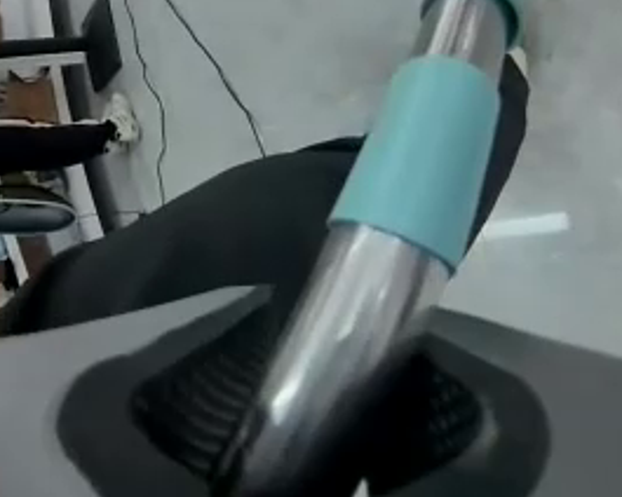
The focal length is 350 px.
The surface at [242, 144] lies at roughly 89.6 cm from the camera.
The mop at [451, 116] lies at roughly 6.8 cm from the camera.
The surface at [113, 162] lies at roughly 154.8 cm from the camera.
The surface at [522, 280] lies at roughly 59.0 cm from the camera.
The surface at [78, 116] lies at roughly 167.8 cm from the camera.
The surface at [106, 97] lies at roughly 136.8 cm from the camera.
